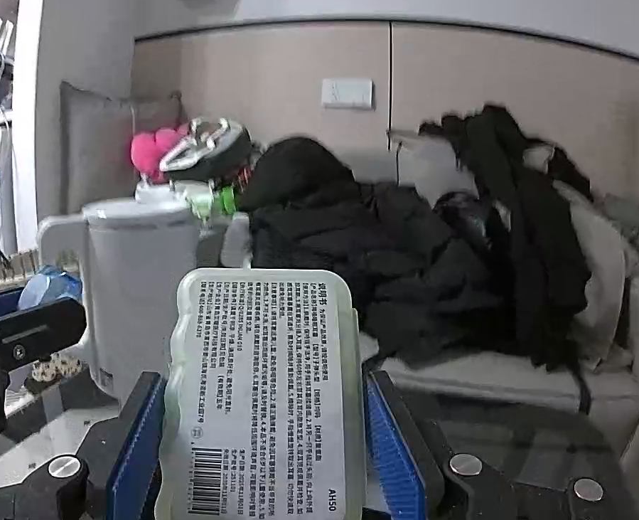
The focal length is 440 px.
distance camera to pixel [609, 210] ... 1102 mm.
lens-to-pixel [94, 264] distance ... 418 mm.
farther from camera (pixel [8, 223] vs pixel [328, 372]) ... Pixel [8, 223].
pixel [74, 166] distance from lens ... 1214 mm.
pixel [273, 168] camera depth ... 1096 mm.
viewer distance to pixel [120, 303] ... 424 mm.
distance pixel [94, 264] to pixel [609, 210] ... 1320 mm.
